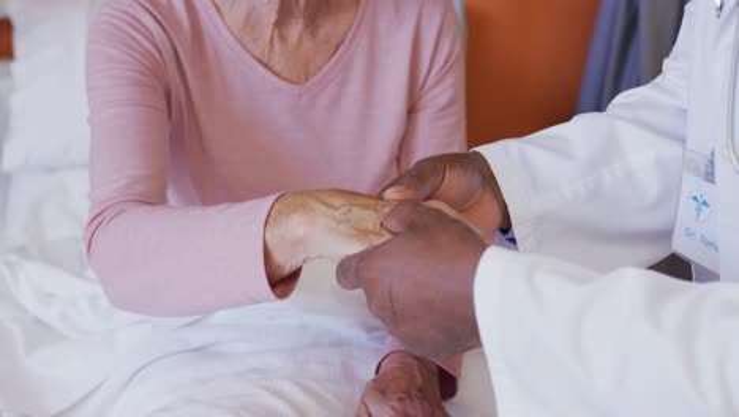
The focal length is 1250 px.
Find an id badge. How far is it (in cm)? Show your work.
Location: (698, 214)
Edge pixels: (697, 152), (703, 267)
Size in pixels = sqrt((703 - 697)**2 + (267 - 152)**2) = 115 px
Physical size ~ 9.5 cm
Distance from the camera = focal length * physical size / size in pixels = 1250 * 9.5 / 115 = 103.3 cm
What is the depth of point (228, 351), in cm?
107.2
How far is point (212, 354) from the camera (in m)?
1.070
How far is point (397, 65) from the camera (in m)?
1.179
